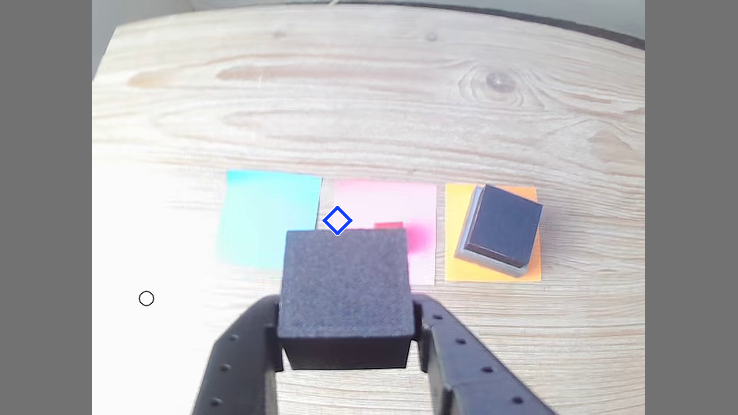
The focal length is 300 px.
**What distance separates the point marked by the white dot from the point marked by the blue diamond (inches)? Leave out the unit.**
8.9

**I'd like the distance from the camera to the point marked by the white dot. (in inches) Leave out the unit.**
13.0

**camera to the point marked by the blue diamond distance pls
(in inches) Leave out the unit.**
13.6

